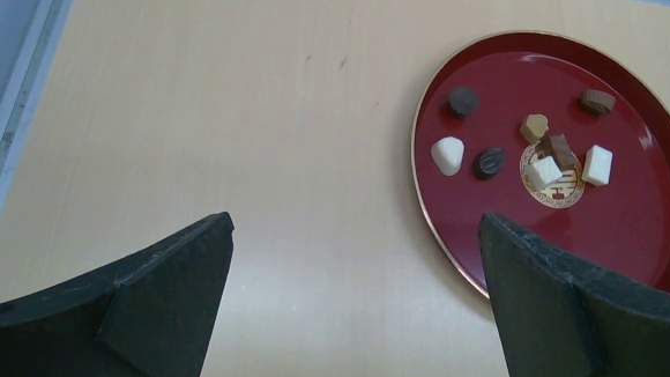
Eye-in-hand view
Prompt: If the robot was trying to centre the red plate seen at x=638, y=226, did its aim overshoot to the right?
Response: no

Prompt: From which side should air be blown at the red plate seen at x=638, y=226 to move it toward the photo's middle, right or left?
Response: right

